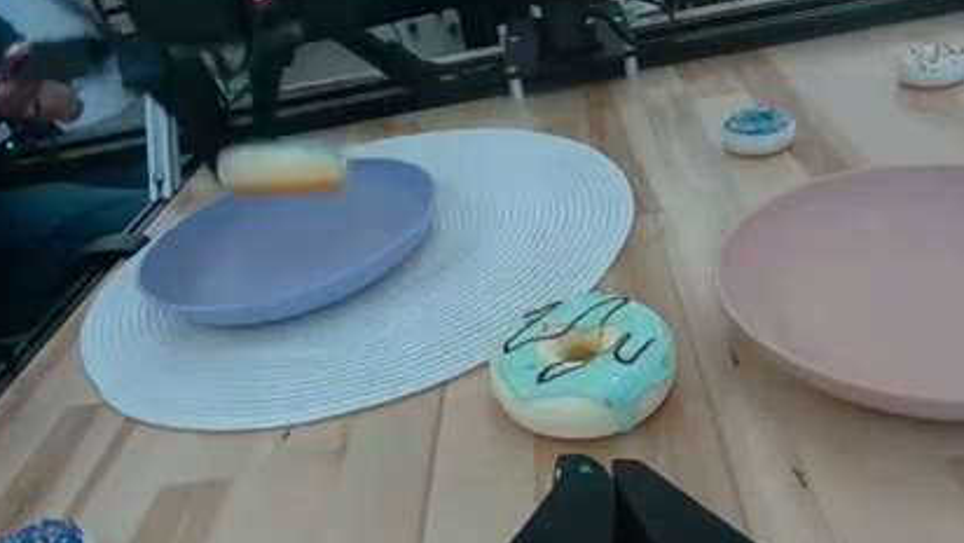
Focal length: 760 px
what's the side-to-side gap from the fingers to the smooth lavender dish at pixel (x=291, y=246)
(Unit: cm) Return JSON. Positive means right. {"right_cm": -17.5}
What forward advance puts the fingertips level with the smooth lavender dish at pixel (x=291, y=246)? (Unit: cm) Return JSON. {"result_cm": 40.6}
